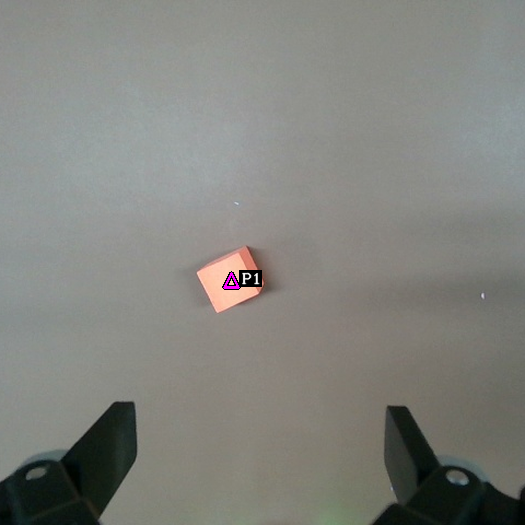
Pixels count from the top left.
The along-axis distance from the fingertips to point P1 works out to 36 centimeters.
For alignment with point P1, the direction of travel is left.
